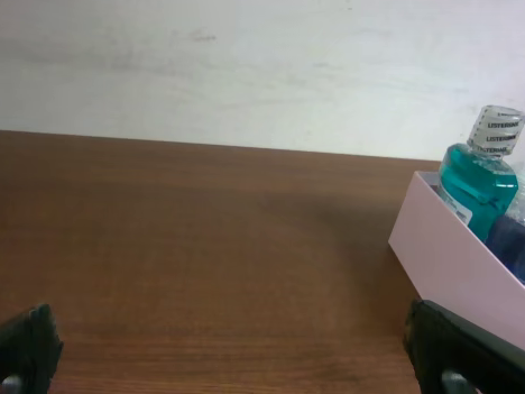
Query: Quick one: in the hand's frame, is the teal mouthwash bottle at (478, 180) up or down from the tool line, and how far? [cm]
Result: 5.1 centimeters down
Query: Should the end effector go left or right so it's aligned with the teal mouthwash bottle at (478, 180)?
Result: right
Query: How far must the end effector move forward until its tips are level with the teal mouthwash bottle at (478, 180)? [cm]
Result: 20.5 centimeters
